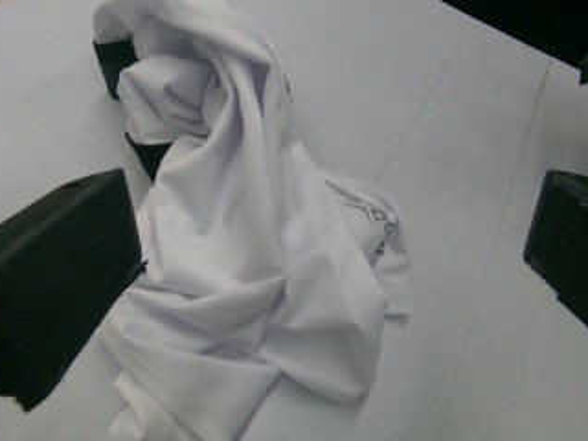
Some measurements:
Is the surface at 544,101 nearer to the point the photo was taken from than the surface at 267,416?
No.

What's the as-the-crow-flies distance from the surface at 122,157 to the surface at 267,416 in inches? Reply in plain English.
About 6.8 inches apart.

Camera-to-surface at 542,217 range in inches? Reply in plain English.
Roughly 3.2 inches from the viewpoint.

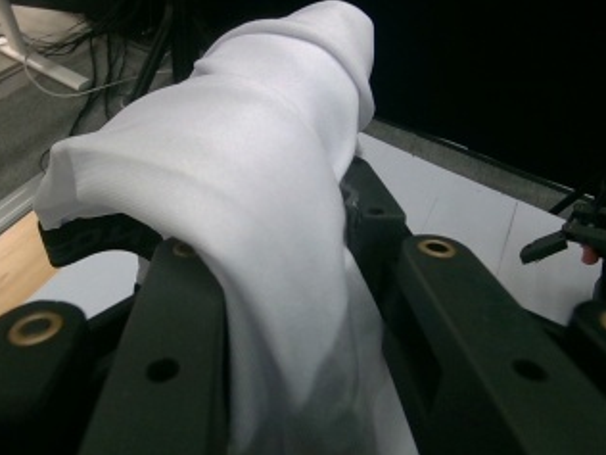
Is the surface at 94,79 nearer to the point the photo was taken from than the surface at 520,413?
No.

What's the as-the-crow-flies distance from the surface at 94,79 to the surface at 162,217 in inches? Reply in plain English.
About 75.1 inches apart.

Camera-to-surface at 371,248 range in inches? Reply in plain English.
Roughly 3.7 inches from the viewpoint.

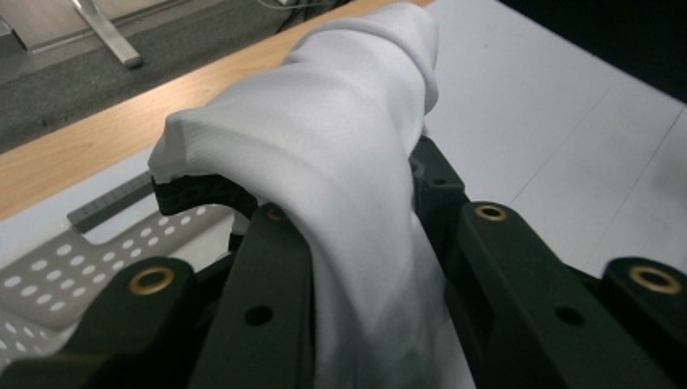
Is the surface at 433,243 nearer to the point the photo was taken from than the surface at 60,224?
Yes.

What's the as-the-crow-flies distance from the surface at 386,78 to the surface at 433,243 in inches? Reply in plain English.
About 2.0 inches apart.

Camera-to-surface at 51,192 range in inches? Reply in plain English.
Roughly 13.8 inches from the viewpoint.

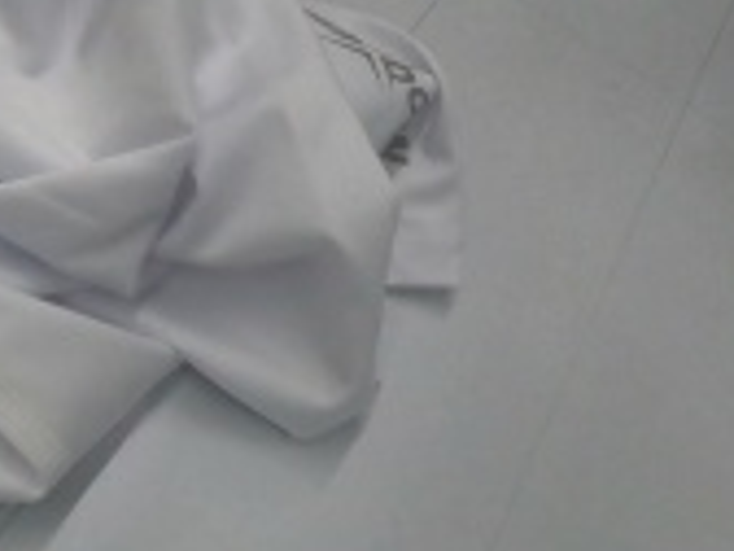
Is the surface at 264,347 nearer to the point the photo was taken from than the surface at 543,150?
Yes.

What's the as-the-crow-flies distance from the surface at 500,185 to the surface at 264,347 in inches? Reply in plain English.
About 4.4 inches apart.

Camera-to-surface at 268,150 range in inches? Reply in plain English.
Roughly 7.9 inches from the viewpoint.

